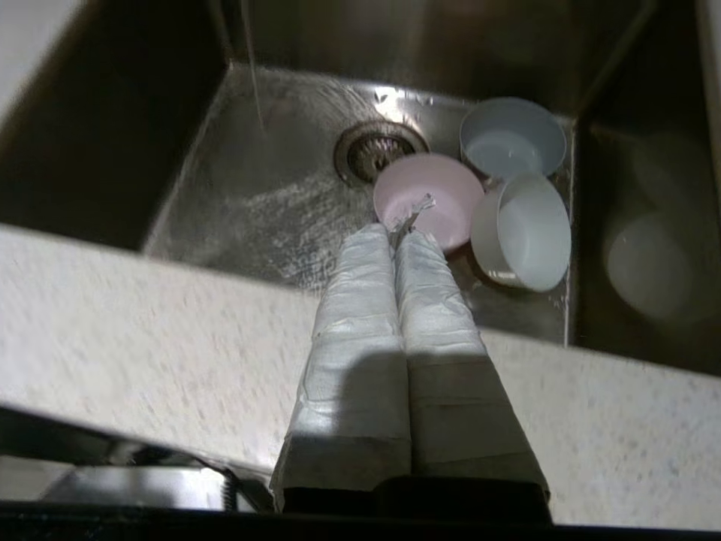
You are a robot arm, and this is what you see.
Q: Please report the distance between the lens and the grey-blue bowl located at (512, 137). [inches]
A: 22.9
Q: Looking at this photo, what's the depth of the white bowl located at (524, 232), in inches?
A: 19.5
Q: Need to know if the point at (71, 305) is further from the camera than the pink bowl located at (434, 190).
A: No.
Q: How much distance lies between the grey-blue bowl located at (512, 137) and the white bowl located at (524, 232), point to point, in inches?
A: 5.9
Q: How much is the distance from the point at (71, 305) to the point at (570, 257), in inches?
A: 18.6
